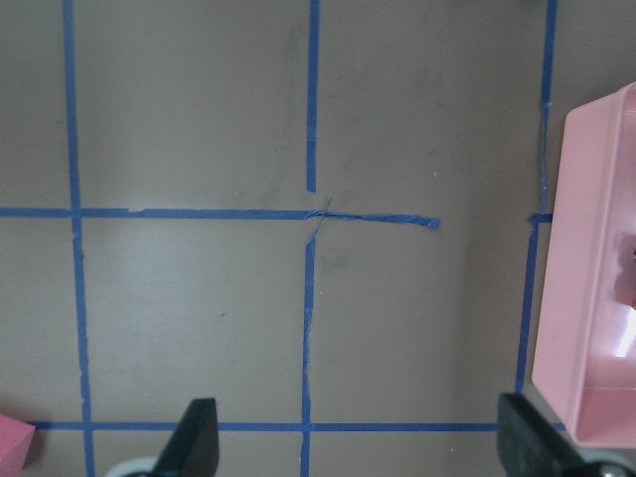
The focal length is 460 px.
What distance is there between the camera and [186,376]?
1.648 ft

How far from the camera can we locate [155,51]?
17.75 inches

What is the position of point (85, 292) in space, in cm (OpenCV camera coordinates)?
(-24.6, 5.5, 48.6)

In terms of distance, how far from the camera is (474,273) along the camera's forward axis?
1.608 feet

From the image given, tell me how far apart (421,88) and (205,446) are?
413mm

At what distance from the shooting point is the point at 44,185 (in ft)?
1.537

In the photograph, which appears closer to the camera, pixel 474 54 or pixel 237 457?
pixel 474 54

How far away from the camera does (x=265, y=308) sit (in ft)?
1.615

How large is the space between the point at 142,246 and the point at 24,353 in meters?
0.178

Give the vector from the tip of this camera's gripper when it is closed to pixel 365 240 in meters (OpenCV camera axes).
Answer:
(0.036, -0.057, 0.322)

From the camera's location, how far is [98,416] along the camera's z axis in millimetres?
508

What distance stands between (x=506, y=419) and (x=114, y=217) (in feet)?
1.432

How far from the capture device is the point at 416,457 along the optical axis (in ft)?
1.710

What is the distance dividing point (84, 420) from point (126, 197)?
25.4cm

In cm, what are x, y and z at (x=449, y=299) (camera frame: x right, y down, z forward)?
(14.0, 6.4, 49.4)

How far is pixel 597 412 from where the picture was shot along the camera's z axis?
48.3 centimetres

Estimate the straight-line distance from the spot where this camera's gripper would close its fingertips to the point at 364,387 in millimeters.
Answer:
364

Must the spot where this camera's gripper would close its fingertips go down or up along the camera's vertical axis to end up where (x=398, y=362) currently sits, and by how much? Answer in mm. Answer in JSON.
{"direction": "down", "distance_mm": 75}

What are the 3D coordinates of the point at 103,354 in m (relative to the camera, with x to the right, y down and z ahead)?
(-0.232, 0.123, 0.497)

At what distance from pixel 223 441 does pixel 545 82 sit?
511mm

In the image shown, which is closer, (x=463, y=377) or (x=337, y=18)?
(x=337, y=18)

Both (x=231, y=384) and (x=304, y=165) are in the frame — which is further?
(x=231, y=384)

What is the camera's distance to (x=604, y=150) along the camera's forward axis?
391 millimetres

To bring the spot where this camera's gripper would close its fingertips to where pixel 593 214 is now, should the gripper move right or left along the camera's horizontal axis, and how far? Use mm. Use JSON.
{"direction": "right", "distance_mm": 228}

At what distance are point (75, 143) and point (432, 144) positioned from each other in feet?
1.184
